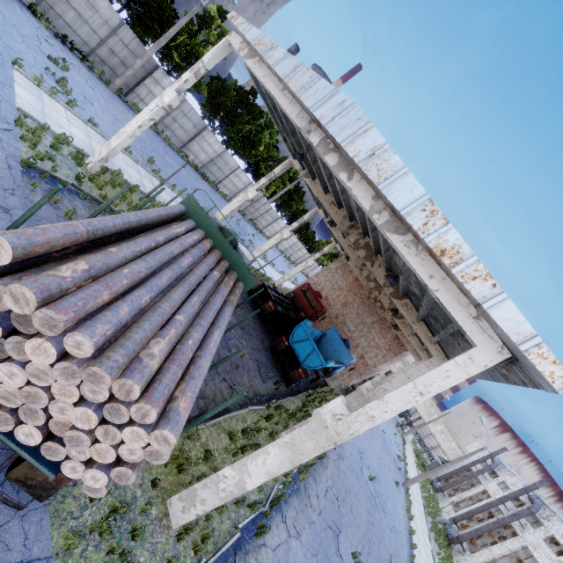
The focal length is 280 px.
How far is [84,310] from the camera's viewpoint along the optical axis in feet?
10.9

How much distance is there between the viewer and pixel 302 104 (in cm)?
803

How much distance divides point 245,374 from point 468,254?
10.9 metres

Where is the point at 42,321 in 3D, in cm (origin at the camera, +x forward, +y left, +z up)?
(298, 253, -42)

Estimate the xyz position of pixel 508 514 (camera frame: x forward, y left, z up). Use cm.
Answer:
(3128, -2527, -2586)

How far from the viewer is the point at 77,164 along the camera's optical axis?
11242 mm

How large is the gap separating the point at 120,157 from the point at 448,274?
16735 millimetres

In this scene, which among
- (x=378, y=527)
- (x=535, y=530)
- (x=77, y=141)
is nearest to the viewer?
(x=77, y=141)

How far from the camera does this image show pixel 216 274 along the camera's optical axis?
7.29 metres

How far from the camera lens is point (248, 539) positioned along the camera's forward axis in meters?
8.05

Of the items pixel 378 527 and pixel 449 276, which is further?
pixel 378 527

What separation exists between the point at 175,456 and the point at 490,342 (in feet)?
25.4

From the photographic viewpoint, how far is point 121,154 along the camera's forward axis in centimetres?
1559

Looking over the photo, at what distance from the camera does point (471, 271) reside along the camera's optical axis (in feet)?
17.1

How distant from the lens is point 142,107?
74.9 feet

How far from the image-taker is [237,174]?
1282 inches

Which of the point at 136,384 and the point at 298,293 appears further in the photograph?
the point at 298,293

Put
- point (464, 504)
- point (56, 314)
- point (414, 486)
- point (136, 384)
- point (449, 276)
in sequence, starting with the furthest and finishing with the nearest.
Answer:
point (464, 504) → point (414, 486) → point (449, 276) → point (136, 384) → point (56, 314)

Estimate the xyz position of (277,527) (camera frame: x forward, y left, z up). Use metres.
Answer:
(9.36, 0.13, -8.17)

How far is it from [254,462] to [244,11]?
102 meters

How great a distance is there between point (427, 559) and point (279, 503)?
67.5 feet

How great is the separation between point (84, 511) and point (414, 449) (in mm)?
61478

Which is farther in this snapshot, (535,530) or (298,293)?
(535,530)
